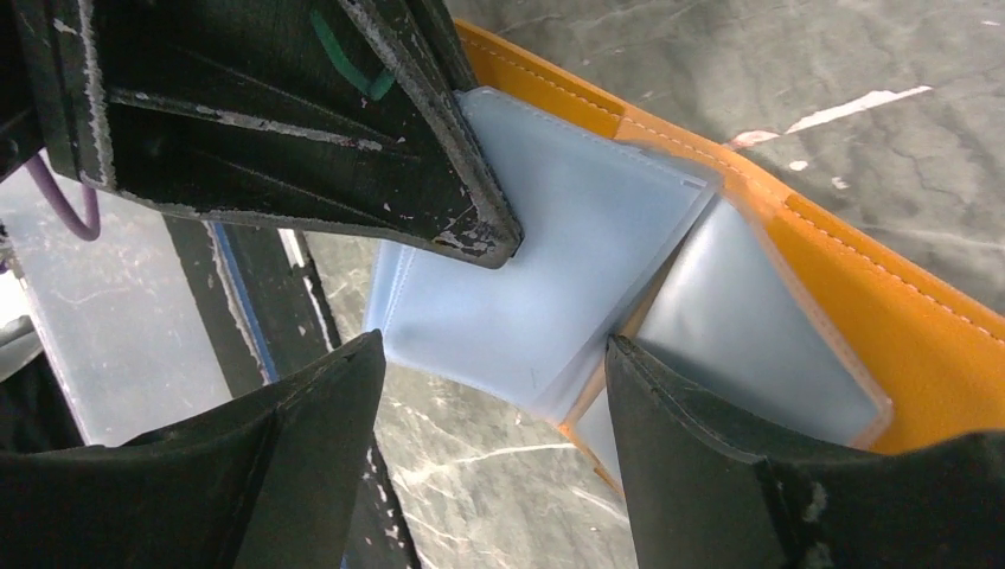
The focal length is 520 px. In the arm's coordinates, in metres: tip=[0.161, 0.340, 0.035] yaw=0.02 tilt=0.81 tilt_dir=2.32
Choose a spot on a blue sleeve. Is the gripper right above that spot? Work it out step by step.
Blue sleeve: pixel (557, 261)
Going straight down, the gripper lands at: (491, 346)
Offset right in the picture: about 0.021 m
Offset up in the picture: about 0.029 m
Picture right, in the arm's axes = (cos(yaw), sin(yaw)) = (cos(0.02), sin(0.02)) = (1.000, 0.020)
Picture up, in the arm's axes = (-sin(yaw), cos(yaw)) = (-0.020, 1.000)
Move = offset right * picture right + offset up * picture up = 0.021 * (1.000, 0.020) + 0.029 * (-0.020, 1.000) = (0.020, 0.029) m
Goal = tip + move = (0.161, 0.340) + (0.020, 0.029) = (0.181, 0.369) m
Distance to move = sqrt(0.020^2 + 0.029^2) = 0.035 m
Lined up (within 0.02 m)? 0.035 >= 0.02, so no
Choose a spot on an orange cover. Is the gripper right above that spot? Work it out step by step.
Orange cover: pixel (853, 285)
Going straight down, the gripper lands at: (491, 346)
Offset right in the picture: about 0.084 m
Offset up in the picture: about 0.029 m
Picture right, in the arm's axes = (cos(yaw), sin(yaw)) = (cos(0.02), sin(0.02)) = (1.000, 0.020)
Picture up, in the arm's axes = (-sin(yaw), cos(yaw)) = (-0.020, 1.000)
Move = offset right * picture right + offset up * picture up = 0.084 * (1.000, 0.020) + 0.029 * (-0.020, 1.000) = (0.083, 0.031) m
Goal = tip + move = (0.161, 0.340) + (0.083, 0.031) = (0.244, 0.371) m
Distance to move = sqrt(0.083^2 + 0.031^2) = 0.089 m
Lined up (within 0.02 m)? 0.089 >= 0.02, so no
